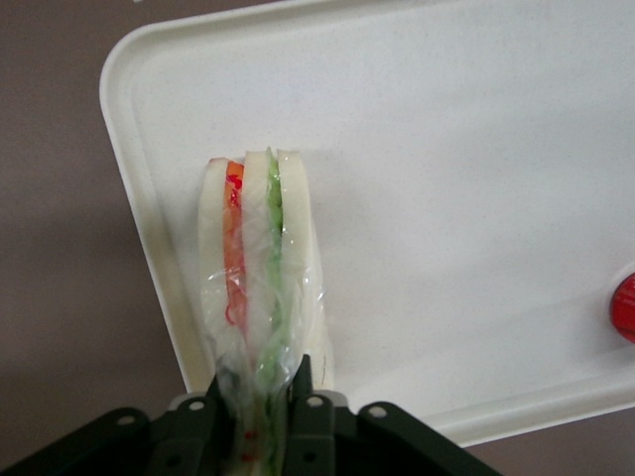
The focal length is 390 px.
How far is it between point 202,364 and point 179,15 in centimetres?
18.9

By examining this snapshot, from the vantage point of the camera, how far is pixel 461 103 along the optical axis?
210mm

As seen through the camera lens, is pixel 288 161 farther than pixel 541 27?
No

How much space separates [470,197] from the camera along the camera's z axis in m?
0.222

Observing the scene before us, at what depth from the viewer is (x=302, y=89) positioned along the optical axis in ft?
0.660

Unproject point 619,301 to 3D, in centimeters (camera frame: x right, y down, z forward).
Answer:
(18.9, 3.7, 24.1)

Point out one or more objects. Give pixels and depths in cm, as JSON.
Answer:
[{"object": "sandwich", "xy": [259, 257], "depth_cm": 14.1}, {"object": "tray", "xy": [476, 178], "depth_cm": 22.0}]

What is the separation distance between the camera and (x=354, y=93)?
0.669ft

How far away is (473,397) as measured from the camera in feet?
0.822

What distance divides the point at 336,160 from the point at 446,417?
7.14 inches

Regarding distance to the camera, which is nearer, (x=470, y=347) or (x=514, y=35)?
(x=514, y=35)

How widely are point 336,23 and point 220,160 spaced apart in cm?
9.4

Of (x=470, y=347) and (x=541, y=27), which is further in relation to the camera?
(x=470, y=347)

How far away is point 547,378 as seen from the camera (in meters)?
0.253

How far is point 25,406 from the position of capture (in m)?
0.224

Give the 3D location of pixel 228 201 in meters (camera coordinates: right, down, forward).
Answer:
(-0.037, -0.017, 0.154)

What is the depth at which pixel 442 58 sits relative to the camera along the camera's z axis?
0.204 metres

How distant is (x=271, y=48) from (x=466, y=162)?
0.122 metres
